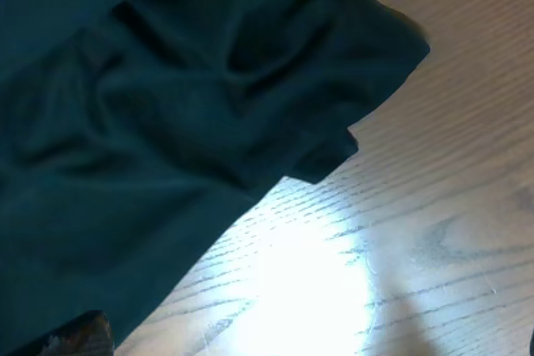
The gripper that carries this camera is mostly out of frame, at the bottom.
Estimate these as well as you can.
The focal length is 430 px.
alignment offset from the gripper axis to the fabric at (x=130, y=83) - left by 12.2 cm and up by 1.8 cm
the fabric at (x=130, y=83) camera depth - 27.4 cm
